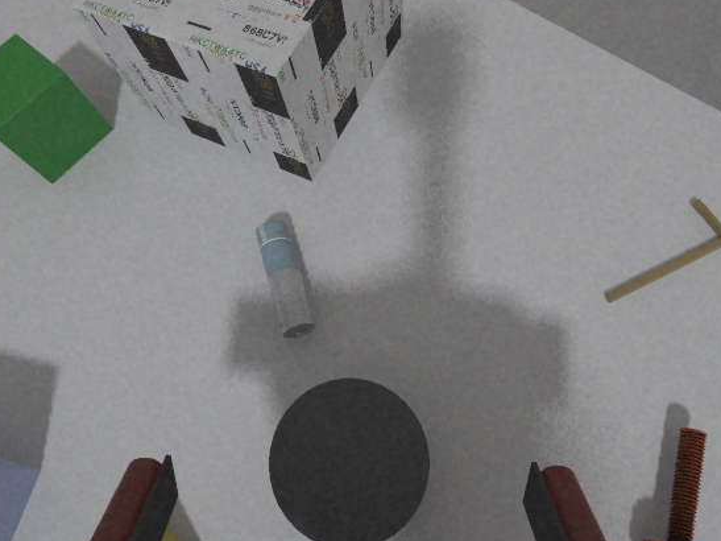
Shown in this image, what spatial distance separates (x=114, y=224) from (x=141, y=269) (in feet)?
0.099

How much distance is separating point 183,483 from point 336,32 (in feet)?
0.617

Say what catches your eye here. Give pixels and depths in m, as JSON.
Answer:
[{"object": "battery", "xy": [285, 280], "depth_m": 0.213}, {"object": "bolt", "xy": [683, 517], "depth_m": 0.169}, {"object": "hex key", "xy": [680, 260], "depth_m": 0.210}, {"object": "cylinder", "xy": [348, 463], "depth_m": 0.163}, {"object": "block", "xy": [30, 107], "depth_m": 0.231}, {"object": "box", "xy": [248, 48], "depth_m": 0.188}]

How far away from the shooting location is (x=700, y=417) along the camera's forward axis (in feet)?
0.626

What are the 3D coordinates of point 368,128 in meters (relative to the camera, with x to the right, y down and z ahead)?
(0.004, -0.069, 0.255)

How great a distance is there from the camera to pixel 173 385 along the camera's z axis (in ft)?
0.707

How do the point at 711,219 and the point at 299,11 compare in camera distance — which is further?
the point at 711,219

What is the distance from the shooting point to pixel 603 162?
0.769 feet

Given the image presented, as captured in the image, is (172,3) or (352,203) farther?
(352,203)

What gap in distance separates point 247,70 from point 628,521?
0.207 metres

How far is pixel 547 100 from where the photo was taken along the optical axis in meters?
0.250

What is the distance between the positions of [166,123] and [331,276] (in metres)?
0.126

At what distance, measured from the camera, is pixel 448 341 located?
0.211 m

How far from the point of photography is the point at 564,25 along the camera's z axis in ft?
4.804

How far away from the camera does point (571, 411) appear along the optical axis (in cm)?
19.6

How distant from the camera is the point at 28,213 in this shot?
25.7 cm

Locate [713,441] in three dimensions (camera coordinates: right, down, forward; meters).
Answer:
(0.125, 0.061, 0.187)
